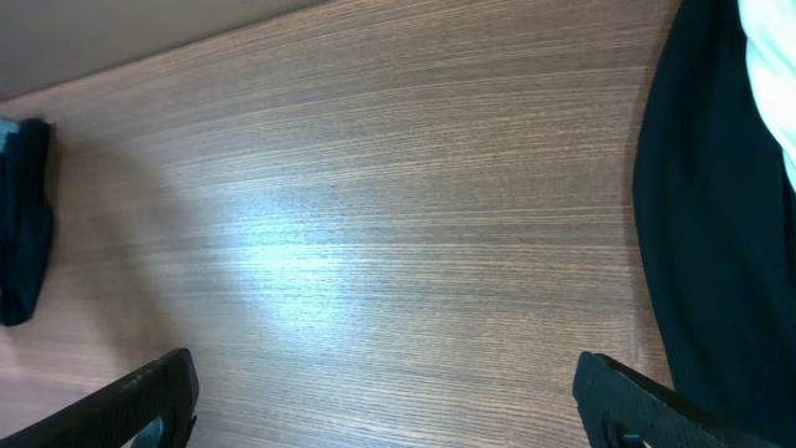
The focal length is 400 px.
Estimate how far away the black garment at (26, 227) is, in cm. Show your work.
True span ~ 24.5 cm
Edges: (26, 121), (26, 319)
Span in the image = 319 - 121 = 198 px
Distance from the camera = focal length * true span / span in the image = 400 * 24.5 / 198 = 49.5 cm
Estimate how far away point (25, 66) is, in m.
0.489
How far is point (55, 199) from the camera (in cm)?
50.5
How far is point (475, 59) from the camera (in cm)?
31.9
